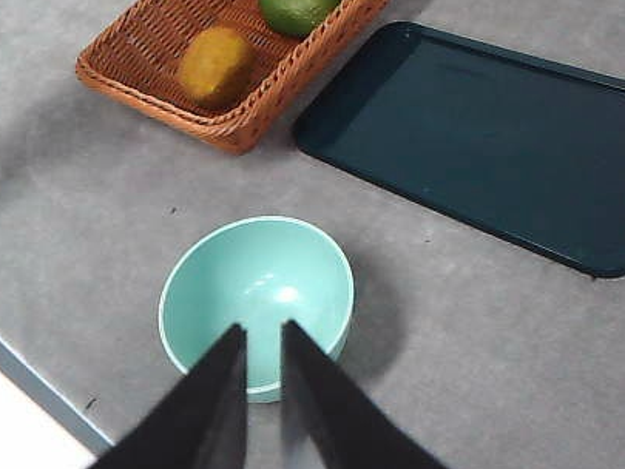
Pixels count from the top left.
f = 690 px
Prompt: What is the distance between the camera and point 371,65?
a. 95.1 cm b. 58.9 cm
Response: b.

Prompt: Do you think point 119,400 or point 156,445 is closer to the camera?
a. point 119,400 b. point 156,445
Response: b.

Prompt: Work out how far point 531,150 is from the camera's viewpoint.
a. 50.8 cm b. 12.3 cm c. 25.0 cm d. 103.0 cm
Response: a.

Prompt: What is the true 3D distance from point 395,375 to point 156,445?
a. 64.6 cm b. 204.7 cm c. 36.3 cm d. 115.0 cm
Response: c.

Prompt: Check: point 415,47 nearer than 140 cm to camera?
a. Yes b. No
Response: a.

Prompt: Range to point 395,375?
a. 43.4 cm b. 92.4 cm
Response: a.

